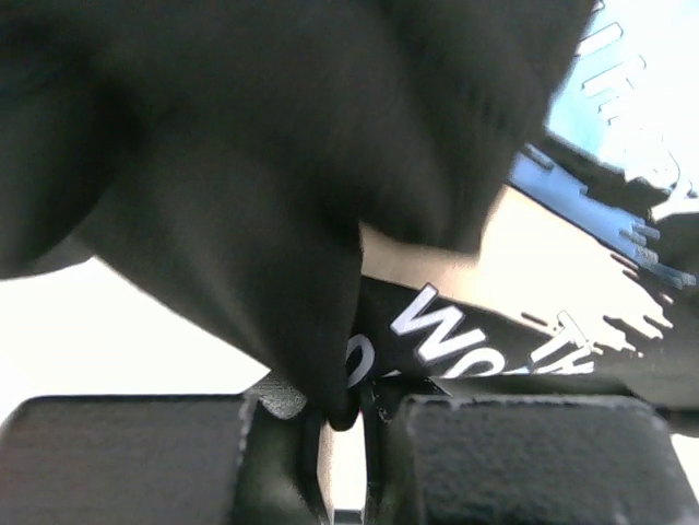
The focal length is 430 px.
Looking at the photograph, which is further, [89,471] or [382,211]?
[382,211]

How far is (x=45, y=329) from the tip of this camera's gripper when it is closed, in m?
0.11

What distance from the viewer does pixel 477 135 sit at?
0.309 feet

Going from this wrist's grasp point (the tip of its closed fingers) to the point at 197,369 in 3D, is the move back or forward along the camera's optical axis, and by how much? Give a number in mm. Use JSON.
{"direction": "forward", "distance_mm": 27}

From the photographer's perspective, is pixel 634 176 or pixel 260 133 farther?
pixel 634 176

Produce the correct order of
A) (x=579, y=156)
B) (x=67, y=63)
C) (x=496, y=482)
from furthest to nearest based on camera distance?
(x=579, y=156)
(x=67, y=63)
(x=496, y=482)

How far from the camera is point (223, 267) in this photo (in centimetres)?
8.8

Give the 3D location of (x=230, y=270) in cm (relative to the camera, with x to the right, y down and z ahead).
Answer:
(-2.4, -0.1, 8.8)

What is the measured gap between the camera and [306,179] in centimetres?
8.7

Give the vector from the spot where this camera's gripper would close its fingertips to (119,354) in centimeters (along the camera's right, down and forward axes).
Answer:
(-9.0, 1.6, 2.2)

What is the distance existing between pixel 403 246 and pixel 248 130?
40 millimetres

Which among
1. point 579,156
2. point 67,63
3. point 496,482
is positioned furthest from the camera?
point 579,156

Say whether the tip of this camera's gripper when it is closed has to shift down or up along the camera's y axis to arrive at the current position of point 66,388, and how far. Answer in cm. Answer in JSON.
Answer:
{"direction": "down", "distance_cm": 3.3}

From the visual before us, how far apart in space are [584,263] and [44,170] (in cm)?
11.8

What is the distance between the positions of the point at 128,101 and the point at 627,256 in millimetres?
120

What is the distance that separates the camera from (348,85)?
8.5cm

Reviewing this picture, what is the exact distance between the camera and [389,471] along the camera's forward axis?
0.05 metres

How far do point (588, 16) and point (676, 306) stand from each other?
0.242 ft

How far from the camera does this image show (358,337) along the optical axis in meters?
0.09

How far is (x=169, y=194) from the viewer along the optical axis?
0.279 feet

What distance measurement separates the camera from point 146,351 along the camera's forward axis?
0.557 feet

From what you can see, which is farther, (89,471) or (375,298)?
(375,298)

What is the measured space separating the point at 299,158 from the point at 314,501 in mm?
62

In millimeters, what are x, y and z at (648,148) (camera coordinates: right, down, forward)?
(76, -32, 105)

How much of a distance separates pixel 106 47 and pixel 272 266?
0.170 feet

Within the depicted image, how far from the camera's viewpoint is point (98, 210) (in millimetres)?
86

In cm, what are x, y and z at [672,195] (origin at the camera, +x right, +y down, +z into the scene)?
(8.4, -2.0, 10.8)
